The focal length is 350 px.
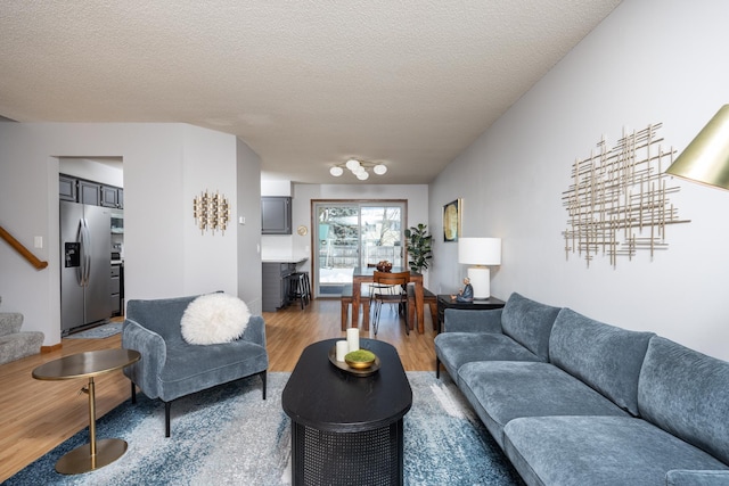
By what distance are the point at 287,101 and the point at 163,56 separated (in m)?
1.03

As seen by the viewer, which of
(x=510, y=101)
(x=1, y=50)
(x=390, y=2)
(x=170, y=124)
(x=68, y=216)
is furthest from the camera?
(x=68, y=216)

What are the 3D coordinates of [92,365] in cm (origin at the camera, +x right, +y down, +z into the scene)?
(-150, 68, 192)

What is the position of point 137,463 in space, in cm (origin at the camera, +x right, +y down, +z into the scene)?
(-123, 120, 188)

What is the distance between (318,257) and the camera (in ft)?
25.0

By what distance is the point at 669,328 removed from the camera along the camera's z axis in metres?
1.62

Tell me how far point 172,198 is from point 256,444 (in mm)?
2779

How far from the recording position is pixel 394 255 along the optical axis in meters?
7.58

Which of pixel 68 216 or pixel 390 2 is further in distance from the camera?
pixel 68 216

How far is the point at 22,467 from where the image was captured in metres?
1.86

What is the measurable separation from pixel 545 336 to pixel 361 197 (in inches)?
218

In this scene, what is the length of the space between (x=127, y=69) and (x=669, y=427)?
3772 millimetres

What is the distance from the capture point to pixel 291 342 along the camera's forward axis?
4254 mm

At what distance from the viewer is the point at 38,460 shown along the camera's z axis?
1.92 meters

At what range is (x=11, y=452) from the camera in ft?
6.57

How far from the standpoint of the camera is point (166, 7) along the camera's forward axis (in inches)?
75.4

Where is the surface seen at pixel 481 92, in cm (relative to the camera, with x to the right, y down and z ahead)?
(100, -129, 298)

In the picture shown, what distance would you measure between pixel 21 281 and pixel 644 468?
5435 mm

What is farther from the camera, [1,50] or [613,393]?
[1,50]

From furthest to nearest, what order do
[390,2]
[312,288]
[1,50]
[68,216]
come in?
[312,288] → [68,216] → [1,50] → [390,2]

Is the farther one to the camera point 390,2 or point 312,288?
point 312,288

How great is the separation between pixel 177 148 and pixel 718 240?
430 cm

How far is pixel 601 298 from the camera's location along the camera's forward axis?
6.79 feet
